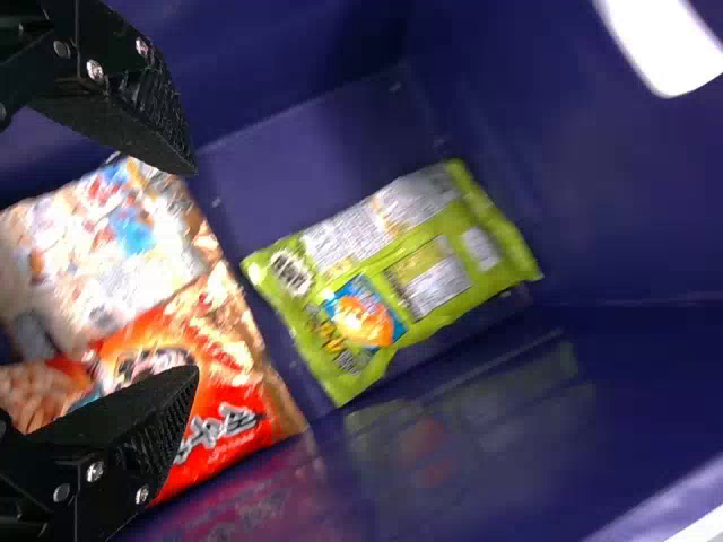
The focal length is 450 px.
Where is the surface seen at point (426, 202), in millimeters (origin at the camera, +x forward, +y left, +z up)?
(409, -55, 60)

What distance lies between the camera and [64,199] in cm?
37.6

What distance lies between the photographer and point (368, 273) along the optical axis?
1.315 feet

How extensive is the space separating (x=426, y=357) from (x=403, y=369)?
2.5cm

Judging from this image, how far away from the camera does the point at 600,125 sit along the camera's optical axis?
26.9 centimetres

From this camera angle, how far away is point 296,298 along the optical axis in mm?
414

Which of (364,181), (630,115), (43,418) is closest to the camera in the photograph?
(630,115)

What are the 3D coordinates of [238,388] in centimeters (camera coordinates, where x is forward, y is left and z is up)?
(38.6, 11.1, -10.5)

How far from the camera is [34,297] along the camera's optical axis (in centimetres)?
37.3

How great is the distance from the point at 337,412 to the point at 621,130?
322mm

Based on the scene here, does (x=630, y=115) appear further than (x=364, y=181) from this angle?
No

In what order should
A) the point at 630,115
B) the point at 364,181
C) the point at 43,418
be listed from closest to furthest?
the point at 630,115 → the point at 43,418 → the point at 364,181

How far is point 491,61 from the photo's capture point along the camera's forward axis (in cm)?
33.6

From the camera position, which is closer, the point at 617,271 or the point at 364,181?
the point at 617,271

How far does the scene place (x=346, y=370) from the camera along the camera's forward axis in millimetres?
413

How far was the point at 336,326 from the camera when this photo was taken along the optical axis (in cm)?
40.4

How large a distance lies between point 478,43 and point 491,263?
18.2 cm

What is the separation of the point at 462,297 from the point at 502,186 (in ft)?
0.35

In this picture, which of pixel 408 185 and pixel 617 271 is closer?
pixel 617 271

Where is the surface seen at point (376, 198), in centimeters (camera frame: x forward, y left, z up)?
(41.4, -0.9, 6.5)

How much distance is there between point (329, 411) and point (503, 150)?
11.37 inches

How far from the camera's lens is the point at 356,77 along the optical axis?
1.531 ft
